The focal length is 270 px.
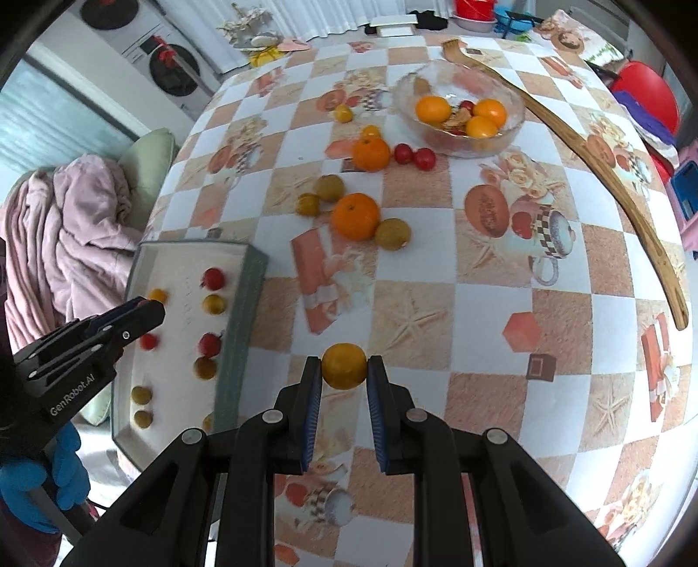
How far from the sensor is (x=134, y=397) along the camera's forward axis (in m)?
0.240

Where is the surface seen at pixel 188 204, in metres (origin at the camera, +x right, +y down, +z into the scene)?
(-0.215, -0.131, 0.315)

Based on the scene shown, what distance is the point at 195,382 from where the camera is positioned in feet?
0.785

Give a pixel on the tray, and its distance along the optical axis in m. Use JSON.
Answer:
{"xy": [244, 279], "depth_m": 0.218}

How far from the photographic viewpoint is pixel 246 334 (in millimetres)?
229

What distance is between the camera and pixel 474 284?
0.186 metres

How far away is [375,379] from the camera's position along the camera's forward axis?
9.9 cm

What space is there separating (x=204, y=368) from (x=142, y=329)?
9.3 centimetres

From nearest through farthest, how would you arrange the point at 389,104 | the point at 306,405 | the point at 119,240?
the point at 306,405 → the point at 389,104 → the point at 119,240

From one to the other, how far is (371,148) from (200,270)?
0.710ft

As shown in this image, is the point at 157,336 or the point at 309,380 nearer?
the point at 309,380

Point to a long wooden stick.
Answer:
[611, 175]

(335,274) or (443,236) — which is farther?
(335,274)

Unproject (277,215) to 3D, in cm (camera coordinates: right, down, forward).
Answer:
(-6.5, -8.3, 25.8)

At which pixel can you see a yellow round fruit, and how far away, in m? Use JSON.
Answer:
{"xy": [343, 365], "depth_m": 0.112}

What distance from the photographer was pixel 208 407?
229 millimetres

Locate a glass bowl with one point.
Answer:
[515, 118]

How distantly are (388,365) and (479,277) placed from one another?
96mm

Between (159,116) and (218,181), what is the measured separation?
3.745 ft

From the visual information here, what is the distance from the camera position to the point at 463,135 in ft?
0.636

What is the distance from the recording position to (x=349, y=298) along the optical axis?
0.214 meters
